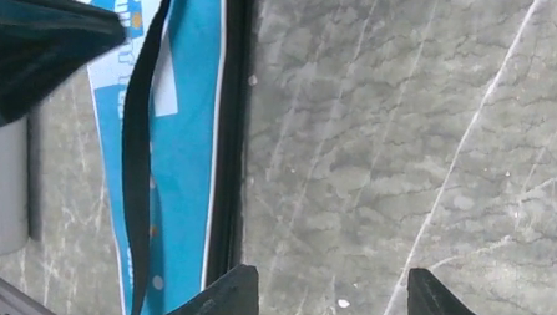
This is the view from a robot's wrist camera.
From the lens, the spot at pixel 162,220 is about 40.1cm away.
The estimated depth of the spot at pixel 177,101 from the camera is 37.3cm.
Seen from the camera, the spot at pixel 405,204 lies at a depth of 26.4cm.
The estimated depth of the spot at pixel 446,18 from the camera is 24.1cm.
The spot at pixel 30,131 is at a depth of 57.8cm.
Of the spot at pixel 283,286 and the spot at pixel 486,167, the one with the larger depth is the spot at pixel 283,286.
The vector from the spot at pixel 177,101 to the spot at pixel 486,167 has a length of 21.5cm.
